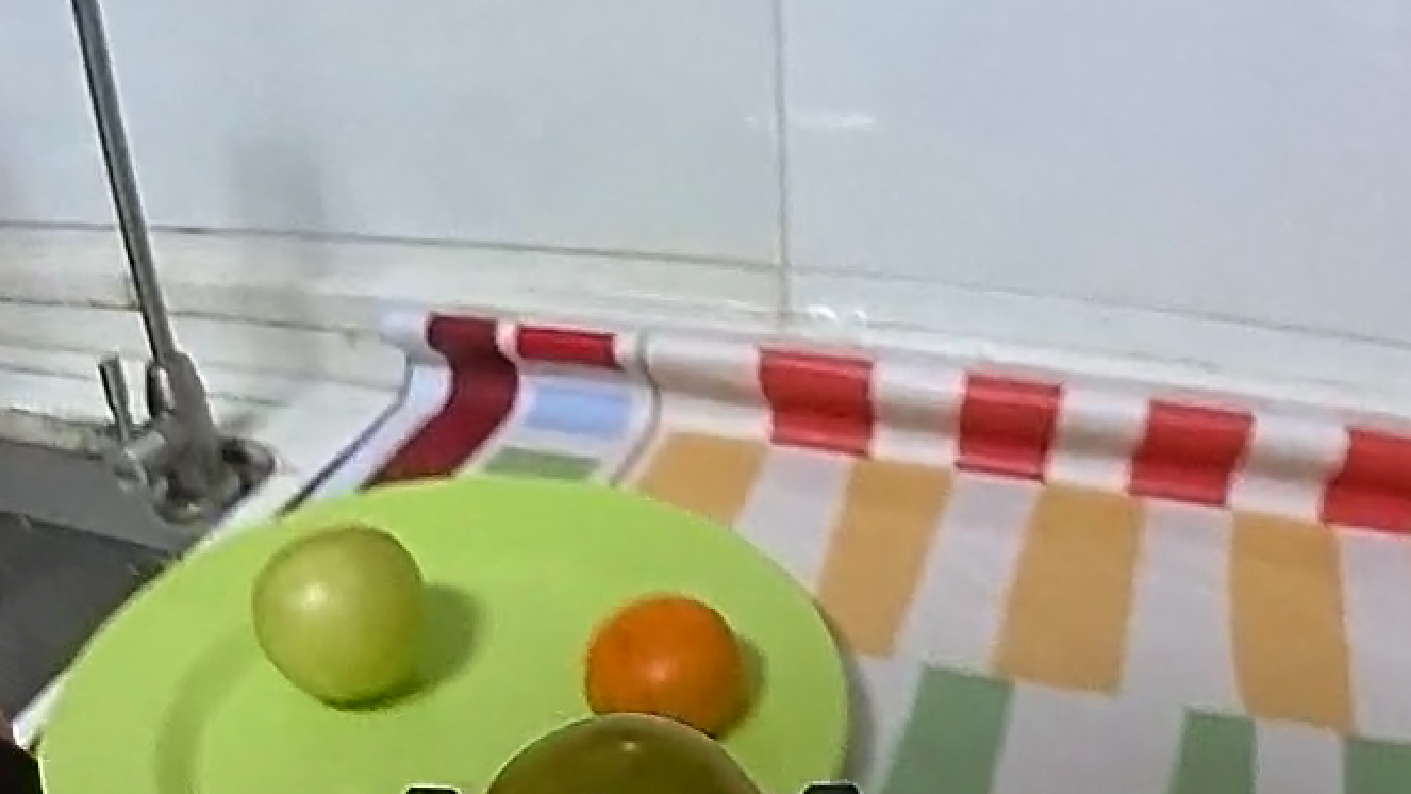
<question>In which direction, left or right, would the green tomato at x=343, y=599 need to slide to be horizontally centred in this wrist-camera image?</question>
<answer>Right</answer>
<question>Do you think the green tomato at x=343, y=599 is narrow enough for the gripper fingers if they open to 4 inches? (Y/N)</question>
<answer>Y</answer>
